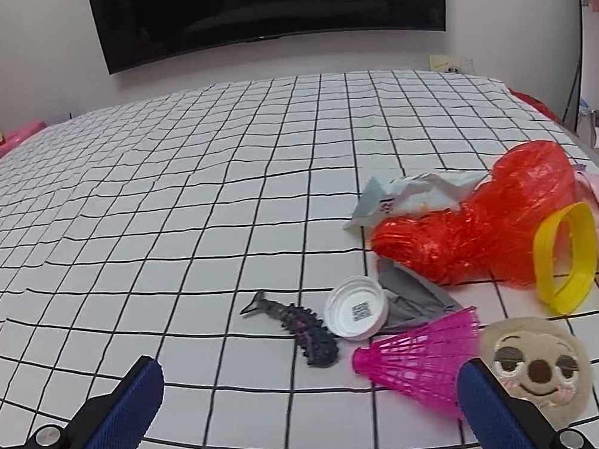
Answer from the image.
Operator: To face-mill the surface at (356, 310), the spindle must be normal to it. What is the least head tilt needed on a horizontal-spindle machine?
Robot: 64°
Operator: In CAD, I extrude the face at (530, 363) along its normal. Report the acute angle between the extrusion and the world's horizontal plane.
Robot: 83°
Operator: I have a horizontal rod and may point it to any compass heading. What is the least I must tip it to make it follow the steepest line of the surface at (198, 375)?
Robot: 0°
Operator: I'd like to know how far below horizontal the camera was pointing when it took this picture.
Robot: 38°
